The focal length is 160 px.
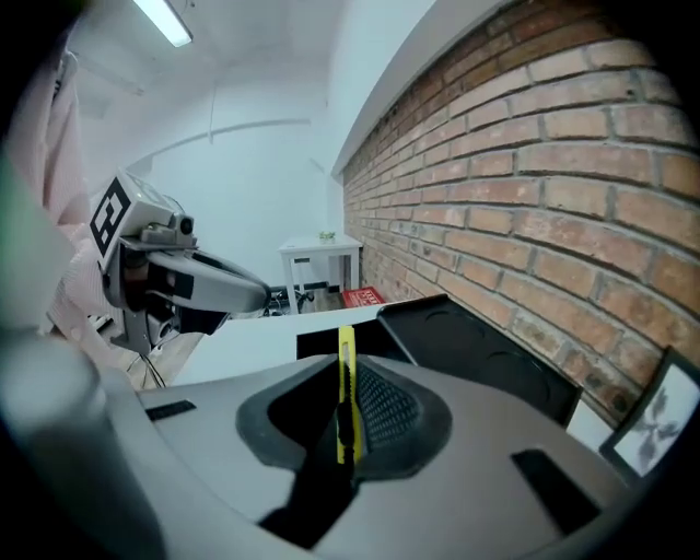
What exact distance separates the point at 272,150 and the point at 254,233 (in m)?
0.98

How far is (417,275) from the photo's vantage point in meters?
0.56

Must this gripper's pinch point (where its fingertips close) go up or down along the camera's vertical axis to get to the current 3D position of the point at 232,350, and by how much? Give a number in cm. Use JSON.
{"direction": "down", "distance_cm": 8.3}

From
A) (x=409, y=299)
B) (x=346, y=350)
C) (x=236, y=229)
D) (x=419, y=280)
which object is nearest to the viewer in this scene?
(x=346, y=350)

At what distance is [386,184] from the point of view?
0.71m

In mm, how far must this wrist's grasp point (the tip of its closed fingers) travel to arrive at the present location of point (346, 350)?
7

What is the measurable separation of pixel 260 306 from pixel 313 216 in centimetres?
186.3

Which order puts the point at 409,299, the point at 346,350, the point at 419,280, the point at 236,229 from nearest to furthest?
the point at 346,350, the point at 419,280, the point at 409,299, the point at 236,229

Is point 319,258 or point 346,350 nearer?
point 346,350

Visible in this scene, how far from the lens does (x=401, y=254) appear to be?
0.65 metres

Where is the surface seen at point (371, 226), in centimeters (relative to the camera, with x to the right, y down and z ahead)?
(11.8, -30.6, 97.2)

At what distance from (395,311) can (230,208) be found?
7.028 feet

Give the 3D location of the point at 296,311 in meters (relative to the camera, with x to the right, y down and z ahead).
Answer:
(-0.418, 0.260, 1.200)

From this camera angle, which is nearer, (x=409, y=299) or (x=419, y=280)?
(x=419, y=280)

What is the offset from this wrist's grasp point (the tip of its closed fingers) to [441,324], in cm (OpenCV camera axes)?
(12.9, 1.1, 9.7)

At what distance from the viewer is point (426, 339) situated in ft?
0.59

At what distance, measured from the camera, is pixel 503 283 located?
25.6 centimetres

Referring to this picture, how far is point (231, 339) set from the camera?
0.28 metres

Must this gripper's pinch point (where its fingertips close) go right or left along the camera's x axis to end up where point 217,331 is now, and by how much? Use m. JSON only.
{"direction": "left", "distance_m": 0.291}

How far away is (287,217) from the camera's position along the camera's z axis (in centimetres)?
173.9

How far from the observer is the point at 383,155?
2.284ft

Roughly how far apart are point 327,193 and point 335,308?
1.29 meters

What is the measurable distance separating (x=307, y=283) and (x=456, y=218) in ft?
6.25

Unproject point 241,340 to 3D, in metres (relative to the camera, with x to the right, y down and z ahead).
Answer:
(-0.219, 0.126, 0.277)

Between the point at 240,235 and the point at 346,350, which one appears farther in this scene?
the point at 240,235

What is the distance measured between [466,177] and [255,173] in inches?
79.68

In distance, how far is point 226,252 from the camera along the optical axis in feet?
5.59
